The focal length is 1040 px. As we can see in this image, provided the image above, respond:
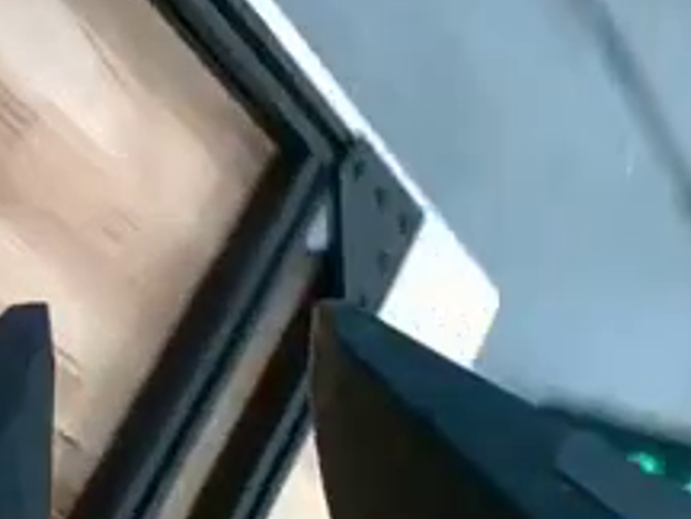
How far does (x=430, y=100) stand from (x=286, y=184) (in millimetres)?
1647

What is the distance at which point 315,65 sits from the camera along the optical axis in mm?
426

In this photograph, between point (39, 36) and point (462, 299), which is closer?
point (39, 36)

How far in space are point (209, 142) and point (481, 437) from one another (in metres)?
0.330

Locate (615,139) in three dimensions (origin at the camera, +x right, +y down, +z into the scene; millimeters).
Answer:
(609, -288, 2633)

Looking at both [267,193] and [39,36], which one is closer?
[39,36]

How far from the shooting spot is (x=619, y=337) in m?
2.764

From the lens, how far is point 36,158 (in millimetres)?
337

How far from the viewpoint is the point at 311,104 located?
0.415 meters

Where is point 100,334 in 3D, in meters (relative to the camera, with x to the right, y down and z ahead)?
(-0.088, 0.028, 0.371)

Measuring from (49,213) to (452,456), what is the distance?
0.288m

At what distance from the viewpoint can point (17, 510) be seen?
74mm

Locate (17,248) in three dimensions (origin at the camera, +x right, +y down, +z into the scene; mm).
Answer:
(-109, -3, 336)

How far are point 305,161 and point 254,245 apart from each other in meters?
0.040

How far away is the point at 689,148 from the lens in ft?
9.706

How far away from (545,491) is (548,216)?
2.405 meters

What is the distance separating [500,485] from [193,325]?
33.5cm

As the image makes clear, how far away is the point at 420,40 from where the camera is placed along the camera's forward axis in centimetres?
199.4

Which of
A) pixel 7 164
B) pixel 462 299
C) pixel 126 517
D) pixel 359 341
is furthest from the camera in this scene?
pixel 462 299

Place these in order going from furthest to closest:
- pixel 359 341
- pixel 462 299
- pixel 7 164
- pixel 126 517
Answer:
pixel 462 299, pixel 126 517, pixel 7 164, pixel 359 341

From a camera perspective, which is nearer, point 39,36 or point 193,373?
point 39,36

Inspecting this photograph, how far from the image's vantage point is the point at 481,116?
2.179 meters

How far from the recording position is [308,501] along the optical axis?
482 mm
